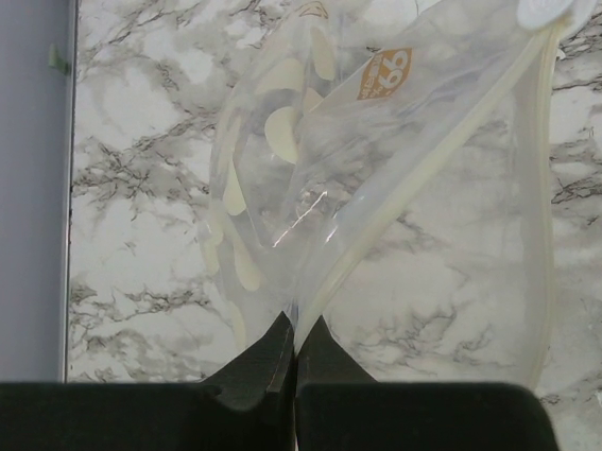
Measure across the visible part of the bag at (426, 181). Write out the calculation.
Real size ≈ 27.2 cm
Endpoints: (212, 152), (548, 198)
Size in pixels = √((548 - 212)² + (198 - 152)²) = 339 px
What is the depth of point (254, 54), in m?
0.363
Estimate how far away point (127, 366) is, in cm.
40.6
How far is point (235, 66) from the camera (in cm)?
37.0
